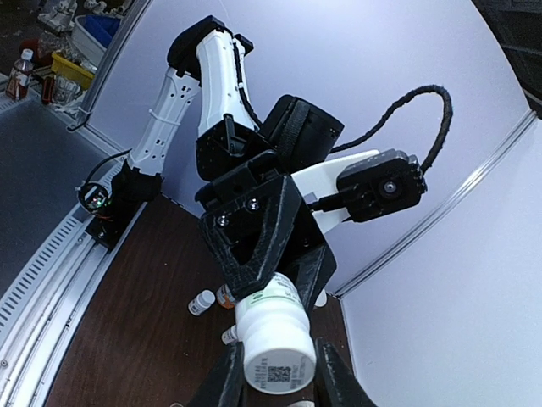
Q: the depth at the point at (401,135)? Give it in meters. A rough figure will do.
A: 0.70 m
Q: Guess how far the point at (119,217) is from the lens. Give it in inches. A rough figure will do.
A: 21 in
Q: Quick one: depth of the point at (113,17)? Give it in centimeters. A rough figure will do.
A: 73 cm
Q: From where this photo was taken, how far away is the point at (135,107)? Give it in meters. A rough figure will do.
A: 0.65 m
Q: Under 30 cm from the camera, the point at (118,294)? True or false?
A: false
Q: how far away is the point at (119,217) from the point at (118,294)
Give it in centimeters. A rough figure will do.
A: 17 cm
